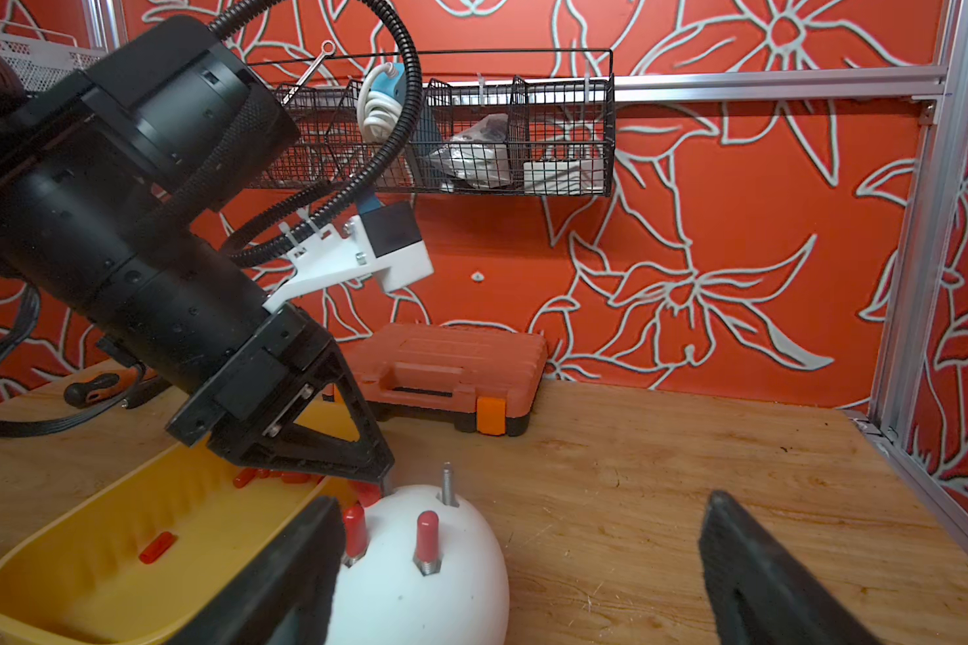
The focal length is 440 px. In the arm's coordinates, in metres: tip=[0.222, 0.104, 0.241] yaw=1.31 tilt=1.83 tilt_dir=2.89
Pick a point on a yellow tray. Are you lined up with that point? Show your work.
Yellow tray: at (78, 605)
Where the gripper would land, going straight down: below the picture
Gap right in the picture ≈ -0.323 m
Gap up in the picture ≈ 0.181 m
Picture right, in the arm's axes = (cos(yaw), sin(yaw)) = (cos(1.31), sin(1.31)) = (0.258, 0.966)
Picture up, in the arm's axes = (-sin(yaw), cos(yaw)) = (-0.966, 0.258)
Move = gap right × picture right + gap up × picture up = -0.323 × (0.258, 0.966) + 0.181 × (-0.966, 0.258) = (-0.258, -0.265) m
New position = tip + move = (0.222, 0.104) + (-0.258, -0.265) = (-0.036, -0.161) m
Length of the move = √((-0.258)² + (-0.265)²) = 0.370 m
Lined up (within 0.02 m)? 0.370 ≥ 0.02, so no
